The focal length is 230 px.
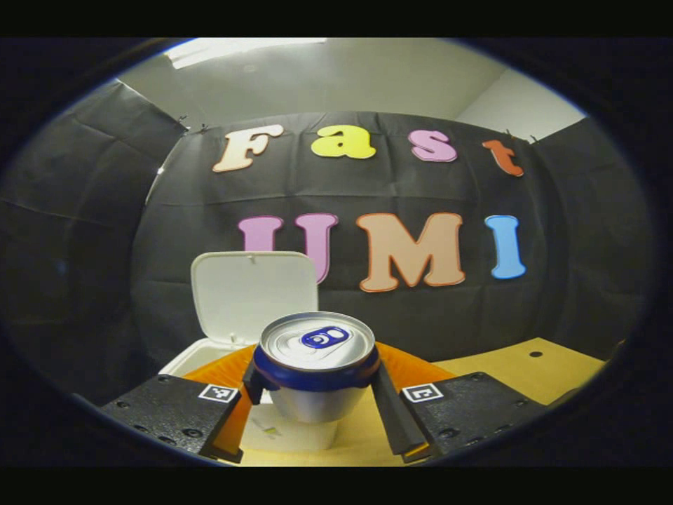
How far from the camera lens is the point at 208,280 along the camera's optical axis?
28.2 centimetres

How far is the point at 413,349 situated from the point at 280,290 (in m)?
0.556

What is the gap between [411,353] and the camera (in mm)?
633

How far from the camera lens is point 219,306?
11.42 inches

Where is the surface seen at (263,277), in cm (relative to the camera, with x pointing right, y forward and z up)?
(-10.4, 30.0, -4.0)

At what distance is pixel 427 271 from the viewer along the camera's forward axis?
627 millimetres

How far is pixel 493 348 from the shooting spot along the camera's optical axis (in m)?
0.578

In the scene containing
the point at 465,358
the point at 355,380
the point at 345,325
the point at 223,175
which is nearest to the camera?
the point at 355,380

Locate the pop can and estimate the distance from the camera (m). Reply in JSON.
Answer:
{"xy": [318, 365], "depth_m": 0.095}

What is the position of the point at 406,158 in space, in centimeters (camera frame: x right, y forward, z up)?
(25.1, 68.7, 37.5)

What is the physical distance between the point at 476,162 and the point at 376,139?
401 mm

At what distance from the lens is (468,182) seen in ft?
2.123

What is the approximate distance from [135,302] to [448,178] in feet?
4.098

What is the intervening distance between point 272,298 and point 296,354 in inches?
8.48

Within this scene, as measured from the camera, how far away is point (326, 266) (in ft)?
2.105

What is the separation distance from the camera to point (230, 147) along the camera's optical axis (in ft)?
2.368

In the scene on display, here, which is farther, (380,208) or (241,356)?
(380,208)

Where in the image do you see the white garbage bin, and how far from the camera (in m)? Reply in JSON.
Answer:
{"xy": [188, 362], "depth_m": 0.218}

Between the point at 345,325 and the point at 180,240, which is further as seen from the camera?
the point at 180,240
